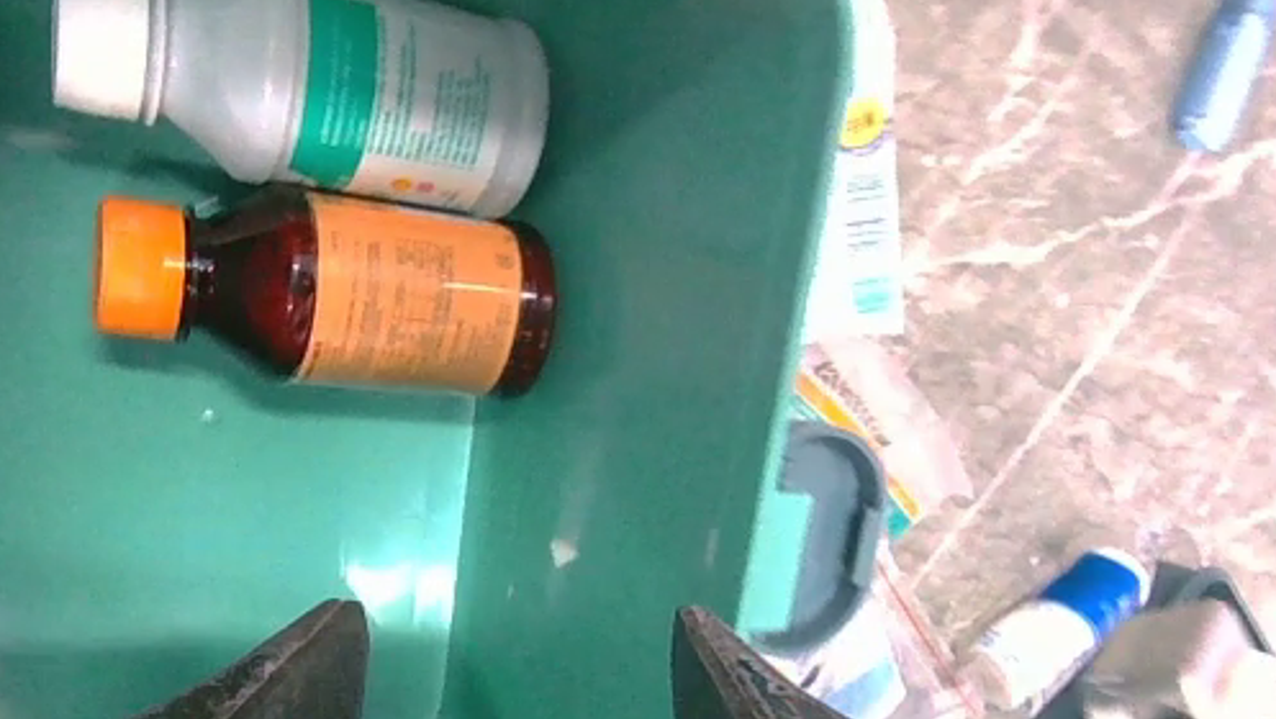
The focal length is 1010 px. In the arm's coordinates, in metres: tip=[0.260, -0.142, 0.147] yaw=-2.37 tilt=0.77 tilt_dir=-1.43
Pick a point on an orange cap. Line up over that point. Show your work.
Orange cap: at (139, 234)
Going straight down, the gripper lands at: (315, 455)
Gap right in the picture ≈ -0.041 m
Gap up in the picture ≈ 0.057 m
Picture right, in the arm's axes = (cos(yaw), sin(yaw)) = (cos(-2.37), sin(-2.37)) = (-0.717, -0.697)
Picture up, in the arm's axes = (-sin(yaw), cos(yaw)) = (0.697, -0.717)
Move = gap right × picture right + gap up × picture up = -0.041 × (-0.717, -0.697) + 0.057 × (0.697, -0.717) = (0.069, -0.012) m
New position = tip + move = (0.260, -0.142) + (0.069, -0.012) = (0.329, -0.154) m
Length of the move = √(0.069² + (-0.012)²) = 0.070 m
Lined up before moving (within 0.02 m)? 0.070 ≥ 0.02, so no
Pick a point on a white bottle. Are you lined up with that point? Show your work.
White bottle: at (306, 75)
Going straight down, the gripper lands at: (315, 455)
Gap right in the picture ≈ -0.008 m
Gap up in the picture ≈ 0.088 m
Picture right, in the arm's axes = (cos(yaw), sin(yaw)) = (cos(-2.37), sin(-2.37)) = (-0.717, -0.697)
Picture up, in the arm's axes = (-sin(yaw), cos(yaw)) = (0.697, -0.717)
Move = gap right × picture right + gap up × picture up = -0.008 × (-0.717, -0.697) + 0.088 × (0.697, -0.717) = (0.067, -0.058) m
New position = tip + move = (0.260, -0.142) + (0.067, -0.058) = (0.327, -0.200) m
Length of the move = √(0.067² + (-0.058)²) = 0.089 m
Lined up (within 0.02 m)? 0.089 ≥ 0.02, so no
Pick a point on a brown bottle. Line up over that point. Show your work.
Brown bottle: at (329, 286)
Going straight down, the gripper lands at: (315, 455)
Gap right in the picture ≈ -0.006 m
Gap up in the picture ≈ 0.046 m
Picture right, in the arm's axes = (cos(yaw), sin(yaw)) = (cos(-2.37), sin(-2.37)) = (-0.717, -0.697)
Picture up, in the arm's axes = (-sin(yaw), cos(yaw)) = (0.697, -0.717)
Move = gap right × picture right + gap up × picture up = -0.006 × (-0.717, -0.697) + 0.046 × (0.697, -0.717) = (0.036, -0.029) m
New position = tip + move = (0.260, -0.142) + (0.036, -0.029) = (0.296, -0.171) m
Length of the move = √(0.036² + (-0.029)²) = 0.046 m
Lined up before moving (within 0.02 m)? 0.046 ≥ 0.02, so no
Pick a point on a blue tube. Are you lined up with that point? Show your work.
Blue tube: at (1236, 42)
Going straight down, the gripper lands at: (315, 455)
Gap right in the picture ≈ 0.355 m
Gap up in the picture ≈ 0.124 m
Picture right, in the arm's axes = (cos(yaw), sin(yaw)) = (cos(-2.37), sin(-2.37)) = (-0.717, -0.697)
Picture up, in the arm's axes = (-sin(yaw), cos(yaw)) = (0.697, -0.717)
Move = gap right × picture right + gap up × picture up = 0.355 × (-0.717, -0.697) + 0.124 × (0.697, -0.717) = (-0.168, -0.336) m
New position = tip + move = (0.260, -0.142) + (-0.168, -0.336) = (0.092, -0.478) m
Length of the move = √((-0.168)² + (-0.336)²) = 0.376 m
Lined up (within 0.02 m)? 0.376 ≥ 0.02, so no
